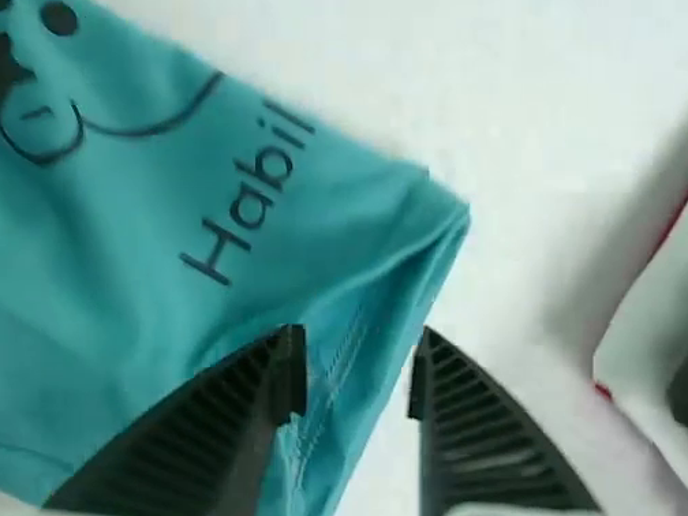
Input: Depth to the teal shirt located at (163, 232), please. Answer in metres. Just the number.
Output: 0.213
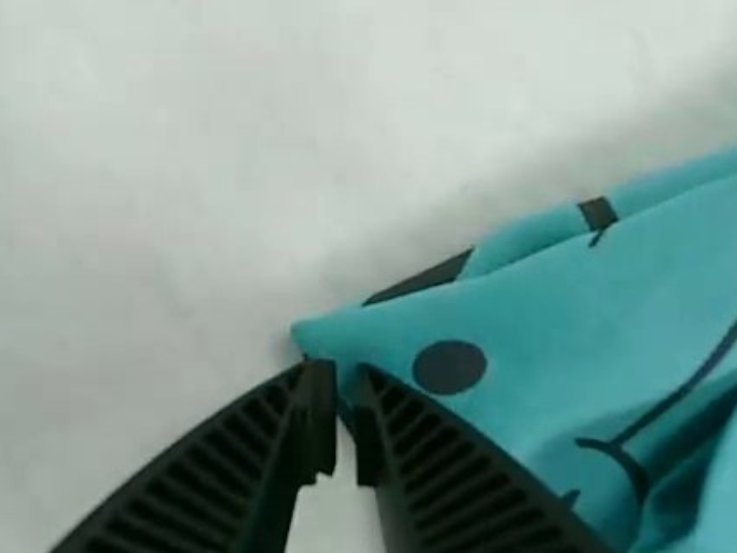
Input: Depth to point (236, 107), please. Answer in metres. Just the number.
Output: 0.128
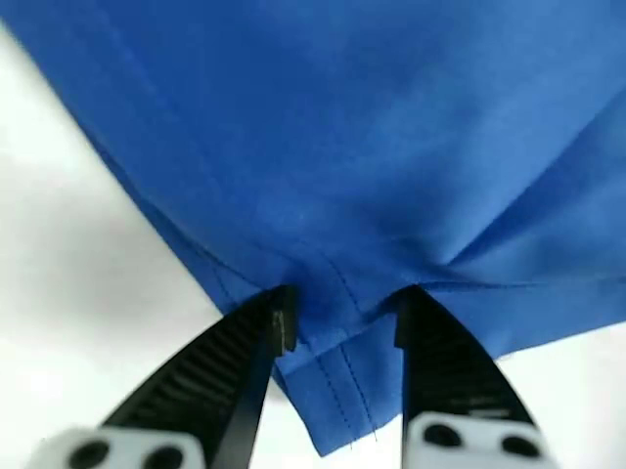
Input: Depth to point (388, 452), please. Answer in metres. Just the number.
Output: 0.161
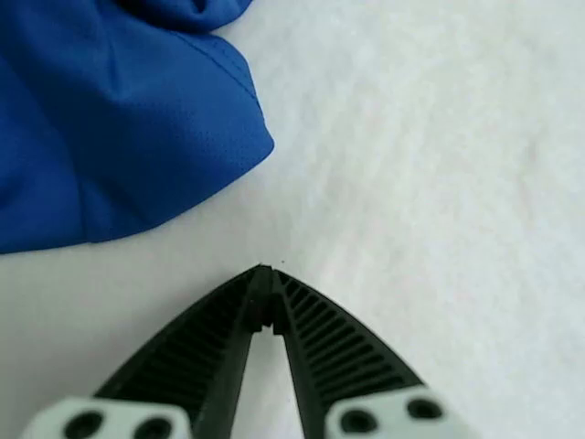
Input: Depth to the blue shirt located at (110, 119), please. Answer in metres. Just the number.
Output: 0.114
